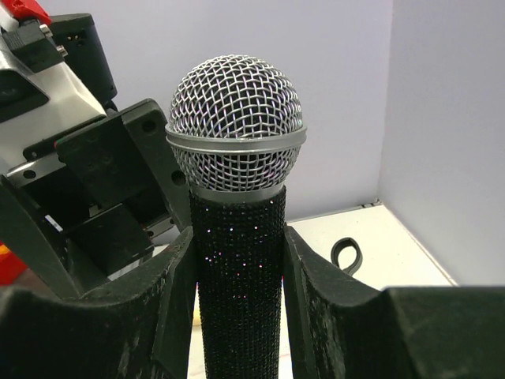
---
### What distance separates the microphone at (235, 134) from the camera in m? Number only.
0.097

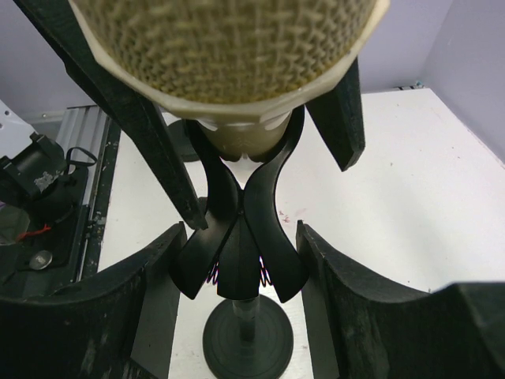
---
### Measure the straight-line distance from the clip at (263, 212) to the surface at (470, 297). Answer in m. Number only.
0.082

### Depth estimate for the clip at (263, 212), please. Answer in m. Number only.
0.114

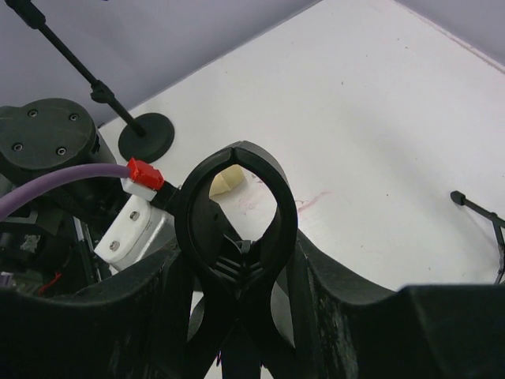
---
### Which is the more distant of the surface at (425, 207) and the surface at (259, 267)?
surface at (425, 207)

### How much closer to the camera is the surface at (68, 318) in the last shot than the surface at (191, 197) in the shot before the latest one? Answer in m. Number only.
0.036

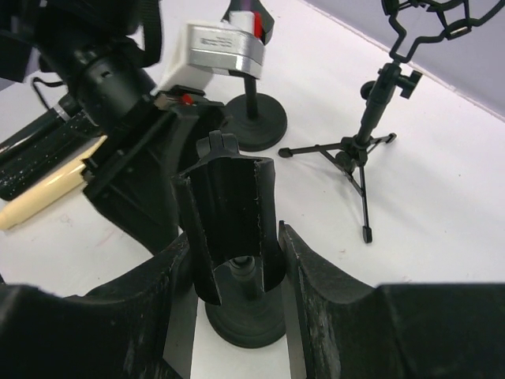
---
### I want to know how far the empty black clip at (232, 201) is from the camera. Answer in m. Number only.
0.114

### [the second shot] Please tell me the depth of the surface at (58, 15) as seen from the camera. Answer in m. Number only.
0.063

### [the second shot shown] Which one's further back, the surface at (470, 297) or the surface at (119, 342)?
surface at (119, 342)

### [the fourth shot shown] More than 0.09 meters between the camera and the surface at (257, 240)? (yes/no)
yes

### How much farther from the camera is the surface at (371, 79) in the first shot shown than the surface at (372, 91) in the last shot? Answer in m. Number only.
0.495

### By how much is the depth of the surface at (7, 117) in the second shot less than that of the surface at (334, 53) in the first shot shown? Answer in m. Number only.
0.388

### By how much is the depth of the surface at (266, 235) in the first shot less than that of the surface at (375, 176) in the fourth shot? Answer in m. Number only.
0.338

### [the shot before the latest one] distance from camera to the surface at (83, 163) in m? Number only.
0.201

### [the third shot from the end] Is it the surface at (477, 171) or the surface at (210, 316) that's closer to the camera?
surface at (210, 316)

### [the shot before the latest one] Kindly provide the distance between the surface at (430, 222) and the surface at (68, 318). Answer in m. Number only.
0.459

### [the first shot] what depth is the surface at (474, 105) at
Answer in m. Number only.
0.555

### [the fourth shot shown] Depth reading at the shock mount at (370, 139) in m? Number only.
0.386

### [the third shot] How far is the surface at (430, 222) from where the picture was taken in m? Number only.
0.418

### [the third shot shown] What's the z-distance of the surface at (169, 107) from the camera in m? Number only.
0.634

